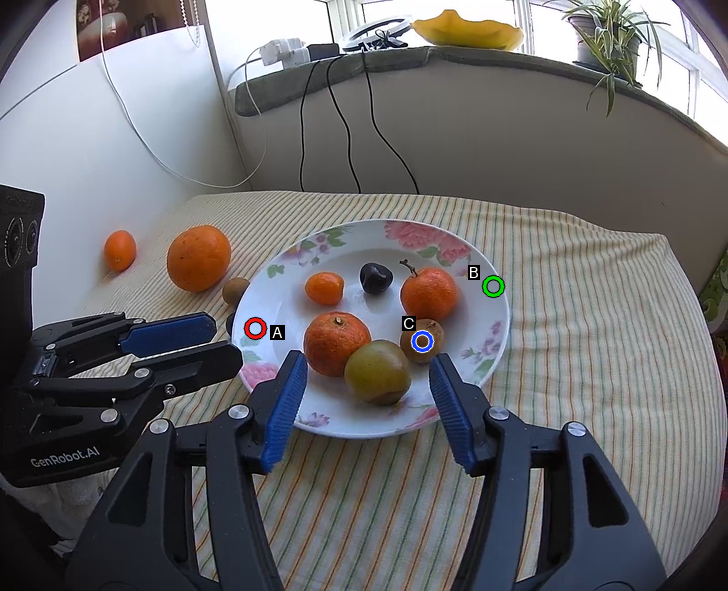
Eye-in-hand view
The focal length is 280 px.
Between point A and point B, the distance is 15.7 cm.
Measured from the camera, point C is 15.1 cm away.
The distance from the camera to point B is 16.3 cm.
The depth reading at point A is 17.5 cm.
